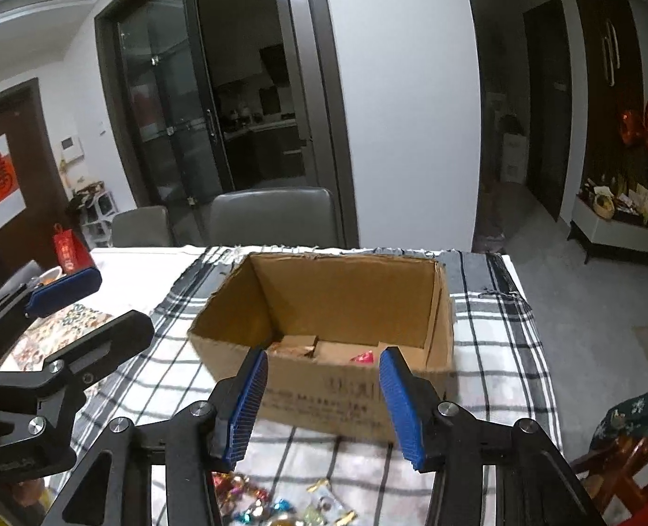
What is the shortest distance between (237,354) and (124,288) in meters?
0.62

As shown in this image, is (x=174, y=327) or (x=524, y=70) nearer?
(x=174, y=327)

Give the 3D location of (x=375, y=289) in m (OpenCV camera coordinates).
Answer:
(0.060, 0.031, 0.333)

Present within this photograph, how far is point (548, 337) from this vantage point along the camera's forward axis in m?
1.11

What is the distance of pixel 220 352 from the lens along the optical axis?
0.23 m

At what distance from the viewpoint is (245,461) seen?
0.27 meters

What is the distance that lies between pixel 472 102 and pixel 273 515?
4.533 feet

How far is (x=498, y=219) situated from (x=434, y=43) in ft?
5.67

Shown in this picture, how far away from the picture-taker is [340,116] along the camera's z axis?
1.16 meters

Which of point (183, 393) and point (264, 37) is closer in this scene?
point (183, 393)

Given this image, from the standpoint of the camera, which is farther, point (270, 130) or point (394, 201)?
point (270, 130)

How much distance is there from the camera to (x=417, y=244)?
143.6 centimetres

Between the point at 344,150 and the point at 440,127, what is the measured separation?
1.474ft

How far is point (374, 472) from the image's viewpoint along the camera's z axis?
0.802ft

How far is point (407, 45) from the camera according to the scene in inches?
35.20

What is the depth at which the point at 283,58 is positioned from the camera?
9.286ft

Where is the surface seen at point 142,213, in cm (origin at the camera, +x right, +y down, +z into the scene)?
(-61.6, -17.4, 83.1)

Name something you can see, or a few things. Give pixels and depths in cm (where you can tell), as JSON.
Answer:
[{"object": "checked cloth", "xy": [488, 328], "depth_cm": 38.0}, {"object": "red snack packet", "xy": [364, 358]}, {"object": "tan biscuit packet", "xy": [291, 347]}, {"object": "open cardboard box", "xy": [352, 291], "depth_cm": 34.3}]
